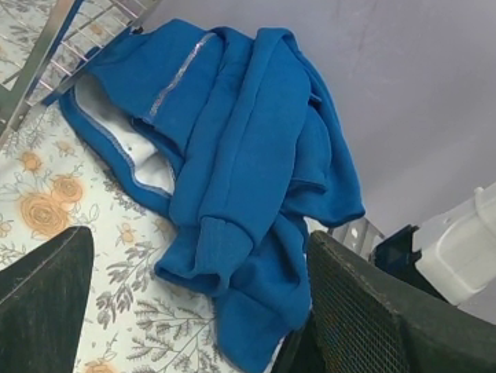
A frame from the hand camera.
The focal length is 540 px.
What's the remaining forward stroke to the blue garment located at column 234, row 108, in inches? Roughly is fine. 13 inches.
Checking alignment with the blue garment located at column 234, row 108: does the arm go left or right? Right.
